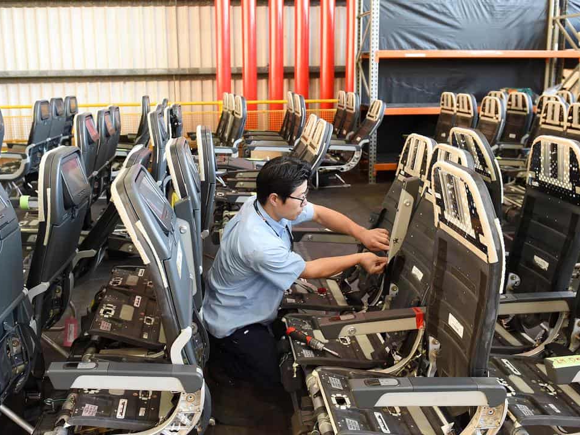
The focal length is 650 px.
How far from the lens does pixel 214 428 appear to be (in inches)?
101

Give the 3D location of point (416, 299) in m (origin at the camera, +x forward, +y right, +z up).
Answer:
(2.48, 0.48, -0.31)

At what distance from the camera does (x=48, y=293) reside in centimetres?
258

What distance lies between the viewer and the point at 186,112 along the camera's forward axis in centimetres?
1012

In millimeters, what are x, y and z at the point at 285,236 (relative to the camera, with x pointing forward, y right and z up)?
(2809, -20, -82)

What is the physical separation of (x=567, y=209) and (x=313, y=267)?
1.04 metres

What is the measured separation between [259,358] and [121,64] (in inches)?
344

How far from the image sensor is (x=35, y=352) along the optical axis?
2.30m

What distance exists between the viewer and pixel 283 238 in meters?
2.78

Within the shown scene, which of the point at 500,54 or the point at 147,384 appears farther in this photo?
the point at 500,54

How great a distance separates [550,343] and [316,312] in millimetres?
980

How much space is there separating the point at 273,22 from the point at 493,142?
4.21 metres

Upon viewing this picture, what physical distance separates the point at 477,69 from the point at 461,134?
6661mm

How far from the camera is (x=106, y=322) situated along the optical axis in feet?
7.84

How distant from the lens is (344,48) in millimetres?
10534

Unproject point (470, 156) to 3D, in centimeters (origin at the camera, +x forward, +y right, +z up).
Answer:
(228, 63, 21)

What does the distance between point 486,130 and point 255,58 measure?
4013 millimetres

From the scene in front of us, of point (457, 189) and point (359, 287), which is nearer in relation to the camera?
point (457, 189)

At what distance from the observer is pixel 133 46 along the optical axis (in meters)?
10.4

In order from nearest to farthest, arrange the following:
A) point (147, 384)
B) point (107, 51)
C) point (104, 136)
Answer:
point (147, 384) → point (104, 136) → point (107, 51)

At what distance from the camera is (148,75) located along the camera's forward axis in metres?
10.5

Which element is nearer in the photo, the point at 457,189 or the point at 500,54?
the point at 457,189

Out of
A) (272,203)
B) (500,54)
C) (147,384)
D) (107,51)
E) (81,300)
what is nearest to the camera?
(147,384)
